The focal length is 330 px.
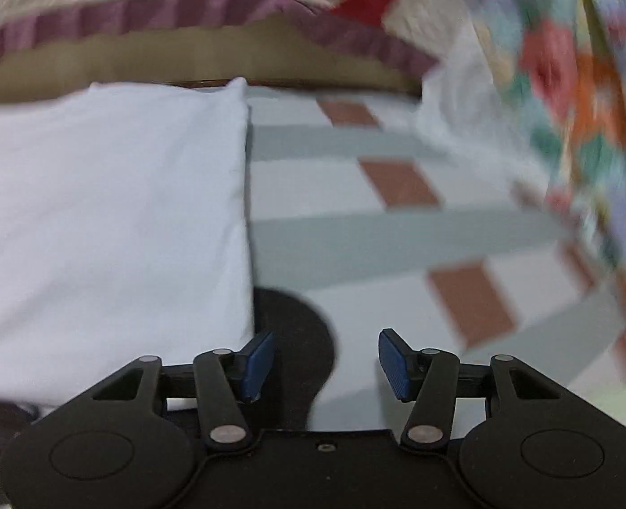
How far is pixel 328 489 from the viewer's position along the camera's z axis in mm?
44

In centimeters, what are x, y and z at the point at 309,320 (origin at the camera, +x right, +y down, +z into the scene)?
(-0.2, 3.6, 18.2)

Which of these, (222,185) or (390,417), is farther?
(222,185)

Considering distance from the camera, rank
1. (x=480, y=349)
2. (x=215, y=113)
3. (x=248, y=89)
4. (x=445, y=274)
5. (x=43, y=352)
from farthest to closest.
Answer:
(x=248, y=89) > (x=215, y=113) > (x=445, y=274) > (x=480, y=349) > (x=43, y=352)

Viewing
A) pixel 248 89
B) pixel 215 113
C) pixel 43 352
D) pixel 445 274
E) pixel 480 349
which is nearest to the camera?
pixel 43 352

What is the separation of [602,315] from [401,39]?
40.7 centimetres

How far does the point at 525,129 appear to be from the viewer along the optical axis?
14.83 inches

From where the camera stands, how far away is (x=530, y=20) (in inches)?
11.38

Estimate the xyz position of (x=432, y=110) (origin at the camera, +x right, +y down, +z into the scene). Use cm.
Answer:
(15.2, -18.6, 38.4)

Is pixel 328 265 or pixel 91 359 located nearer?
pixel 91 359

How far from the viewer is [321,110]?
333 millimetres

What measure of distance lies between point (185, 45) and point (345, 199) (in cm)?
28.0

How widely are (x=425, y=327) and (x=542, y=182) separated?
0.307 metres

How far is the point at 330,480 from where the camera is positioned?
46 mm

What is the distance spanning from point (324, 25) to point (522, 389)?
16.12 inches

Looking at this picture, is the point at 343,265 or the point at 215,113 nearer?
the point at 343,265

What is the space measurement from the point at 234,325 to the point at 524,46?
47.6 centimetres

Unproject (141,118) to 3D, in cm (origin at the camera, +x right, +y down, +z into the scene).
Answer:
(-15.1, -12.0, 25.0)

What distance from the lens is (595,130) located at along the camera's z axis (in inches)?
12.64

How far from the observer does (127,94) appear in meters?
0.269

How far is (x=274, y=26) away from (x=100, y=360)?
0.381 metres

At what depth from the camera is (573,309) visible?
231mm

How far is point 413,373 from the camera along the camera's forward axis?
0.093 m
